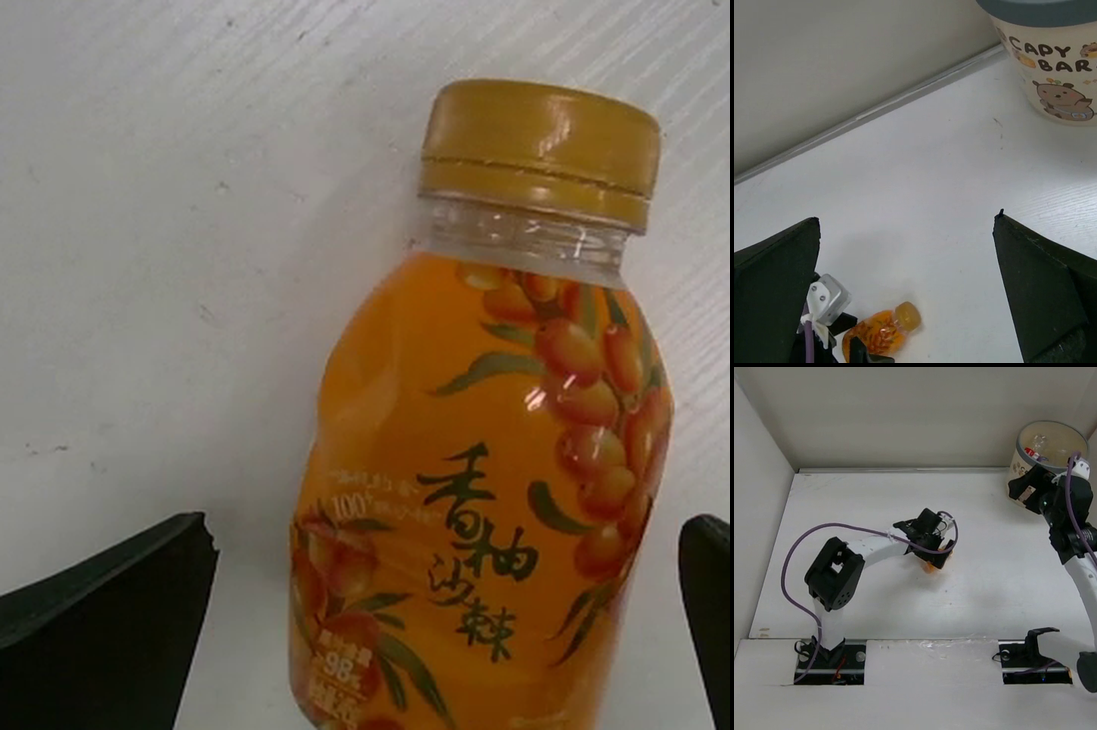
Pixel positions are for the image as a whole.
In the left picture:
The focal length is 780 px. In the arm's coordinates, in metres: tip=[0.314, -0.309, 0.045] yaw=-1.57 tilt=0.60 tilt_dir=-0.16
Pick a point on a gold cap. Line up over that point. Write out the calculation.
Gold cap: at (542, 151)
Spot straight below the gripper: (443, 530)
Error right in the picture: about 0.016 m
Error up in the picture: about 0.067 m
Picture right, in the arm's axes = (cos(yaw), sin(yaw)) = (cos(-1.57), sin(-1.57)) = (0.001, -1.000)
Picture up, in the arm's axes = (-sin(yaw), cos(yaw)) = (1.000, 0.001)
Move = error right * picture right + error up * picture up = 0.016 * (0.001, -1.000) + 0.067 * (1.000, 0.001) = (0.067, -0.016) m
Goal = tip + move = (0.314, -0.309) + (0.067, -0.016) = (0.381, -0.325) m
Distance to move = sqrt(0.067^2 + (-0.016)^2) = 0.069 m
Lined up before moving (within 0.02 m)? 0.069 >= 0.02, so no
